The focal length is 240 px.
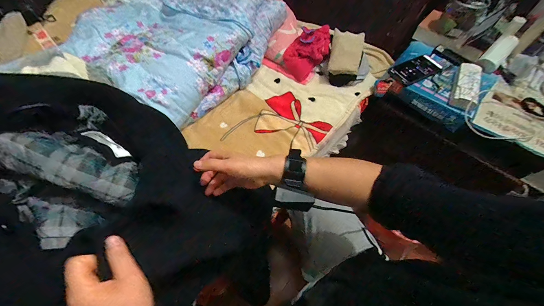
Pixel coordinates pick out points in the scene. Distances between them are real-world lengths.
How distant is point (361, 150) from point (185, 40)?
755 millimetres

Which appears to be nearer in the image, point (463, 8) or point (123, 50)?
point (123, 50)

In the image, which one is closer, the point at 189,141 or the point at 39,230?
the point at 39,230

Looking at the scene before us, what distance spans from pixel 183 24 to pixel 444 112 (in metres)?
0.79

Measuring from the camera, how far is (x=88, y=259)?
27.3 centimetres

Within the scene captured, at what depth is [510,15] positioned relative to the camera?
30.34 inches

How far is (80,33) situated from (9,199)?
523 millimetres

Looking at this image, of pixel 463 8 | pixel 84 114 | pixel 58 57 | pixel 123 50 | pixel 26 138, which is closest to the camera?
pixel 26 138

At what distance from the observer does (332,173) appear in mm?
409

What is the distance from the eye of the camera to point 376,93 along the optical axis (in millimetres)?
754

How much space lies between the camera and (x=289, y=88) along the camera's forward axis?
0.79 m

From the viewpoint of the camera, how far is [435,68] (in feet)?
2.40

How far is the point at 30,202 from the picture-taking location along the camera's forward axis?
1.304 ft

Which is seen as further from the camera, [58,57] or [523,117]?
[523,117]

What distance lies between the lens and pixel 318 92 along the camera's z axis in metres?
0.76

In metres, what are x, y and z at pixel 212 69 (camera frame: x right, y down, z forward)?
(-0.168, -0.235, 0.675)

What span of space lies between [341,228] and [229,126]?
1.376 feet

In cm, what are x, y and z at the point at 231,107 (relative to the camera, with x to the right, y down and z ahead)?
(-12.7, -14.4, 75.3)

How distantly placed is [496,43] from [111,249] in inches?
44.11

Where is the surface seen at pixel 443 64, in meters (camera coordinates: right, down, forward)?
(0.532, -0.277, 0.744)

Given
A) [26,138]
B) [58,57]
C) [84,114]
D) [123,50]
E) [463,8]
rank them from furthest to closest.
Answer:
[463,8] > [123,50] > [58,57] > [84,114] > [26,138]

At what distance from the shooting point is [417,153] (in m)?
0.83

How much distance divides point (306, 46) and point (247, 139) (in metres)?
0.37
